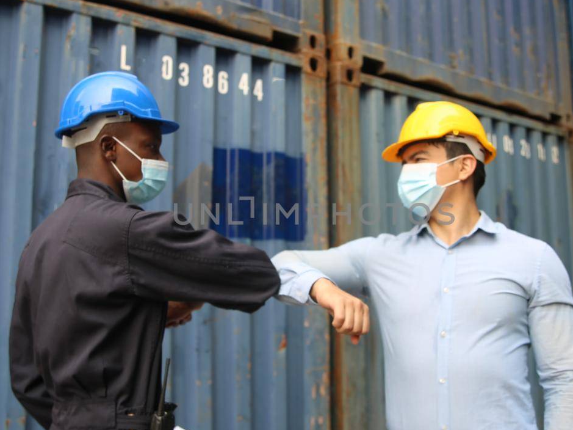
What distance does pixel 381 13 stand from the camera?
13.1 ft

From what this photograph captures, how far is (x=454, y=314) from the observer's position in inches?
77.7

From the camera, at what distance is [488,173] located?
14.4 feet

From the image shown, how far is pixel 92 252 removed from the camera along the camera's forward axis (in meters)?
1.62

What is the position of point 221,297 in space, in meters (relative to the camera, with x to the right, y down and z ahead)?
(-0.19, 0.25, 1.71)

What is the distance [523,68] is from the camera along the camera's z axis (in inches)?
196

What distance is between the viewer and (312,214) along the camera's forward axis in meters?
3.46

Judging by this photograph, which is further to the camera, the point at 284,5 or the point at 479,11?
the point at 479,11

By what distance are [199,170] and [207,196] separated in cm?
15

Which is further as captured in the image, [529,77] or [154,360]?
[529,77]

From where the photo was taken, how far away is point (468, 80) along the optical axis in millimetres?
4421

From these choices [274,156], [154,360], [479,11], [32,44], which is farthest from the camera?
[479,11]

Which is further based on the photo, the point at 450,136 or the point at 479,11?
the point at 479,11

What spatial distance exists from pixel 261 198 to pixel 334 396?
131cm

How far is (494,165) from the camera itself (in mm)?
4455

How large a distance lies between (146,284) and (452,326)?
105 cm

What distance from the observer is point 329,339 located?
3.49 m

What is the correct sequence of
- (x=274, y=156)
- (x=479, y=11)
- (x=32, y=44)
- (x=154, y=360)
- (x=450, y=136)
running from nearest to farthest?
(x=154, y=360), (x=450, y=136), (x=32, y=44), (x=274, y=156), (x=479, y=11)

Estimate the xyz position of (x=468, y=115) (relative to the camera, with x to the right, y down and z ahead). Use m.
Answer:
(0.72, -0.39, 2.20)

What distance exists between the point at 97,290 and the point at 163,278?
0.58ft

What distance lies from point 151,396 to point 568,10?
18.1 ft

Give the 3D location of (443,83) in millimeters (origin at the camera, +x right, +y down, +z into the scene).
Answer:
(1181, -989, 4225)

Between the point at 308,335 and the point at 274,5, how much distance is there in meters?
2.07
